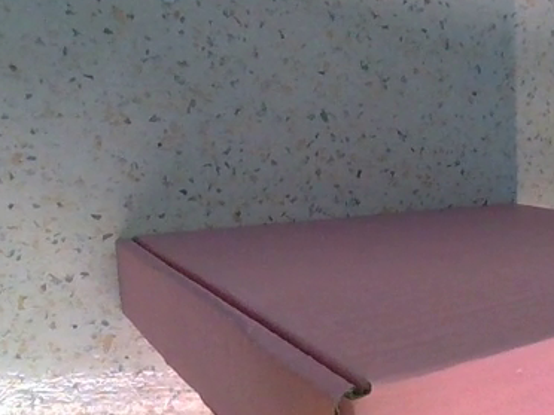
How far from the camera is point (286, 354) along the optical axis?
101 mm

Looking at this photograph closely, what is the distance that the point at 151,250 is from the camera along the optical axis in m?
0.18

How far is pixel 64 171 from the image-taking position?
7.28 inches

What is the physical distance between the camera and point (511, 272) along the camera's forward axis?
0.15 metres

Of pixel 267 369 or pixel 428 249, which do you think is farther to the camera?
pixel 428 249

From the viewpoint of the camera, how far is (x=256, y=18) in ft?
0.69

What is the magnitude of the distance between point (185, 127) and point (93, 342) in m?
0.08

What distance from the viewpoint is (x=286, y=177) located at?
0.23 meters

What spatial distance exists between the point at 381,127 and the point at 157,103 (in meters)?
0.10

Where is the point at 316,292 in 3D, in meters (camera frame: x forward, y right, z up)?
(0.133, 0.009, -0.020)

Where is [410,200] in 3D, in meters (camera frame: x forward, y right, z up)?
(0.258, 0.059, 0.003)

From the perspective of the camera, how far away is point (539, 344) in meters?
0.10

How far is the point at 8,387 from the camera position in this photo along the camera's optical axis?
0.608 feet

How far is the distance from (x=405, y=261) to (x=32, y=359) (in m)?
0.12

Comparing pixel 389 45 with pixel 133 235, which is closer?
pixel 133 235

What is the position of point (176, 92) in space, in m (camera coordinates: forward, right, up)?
(0.199, -0.034, 0.038)

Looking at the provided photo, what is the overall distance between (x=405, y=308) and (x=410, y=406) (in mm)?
33

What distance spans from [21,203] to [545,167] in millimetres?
249

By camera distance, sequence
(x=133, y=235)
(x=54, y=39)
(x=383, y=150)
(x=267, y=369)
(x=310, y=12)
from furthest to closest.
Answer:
(x=383, y=150), (x=310, y=12), (x=133, y=235), (x=54, y=39), (x=267, y=369)

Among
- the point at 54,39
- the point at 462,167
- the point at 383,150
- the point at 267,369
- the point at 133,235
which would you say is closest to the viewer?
the point at 267,369

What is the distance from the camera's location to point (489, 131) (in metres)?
0.28

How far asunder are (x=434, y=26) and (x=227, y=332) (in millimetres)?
181

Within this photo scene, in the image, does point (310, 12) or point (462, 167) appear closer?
point (310, 12)
